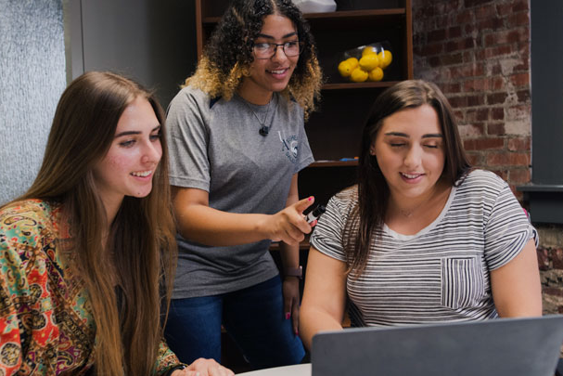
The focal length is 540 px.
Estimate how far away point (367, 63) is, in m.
2.58
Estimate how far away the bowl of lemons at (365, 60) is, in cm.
261.1
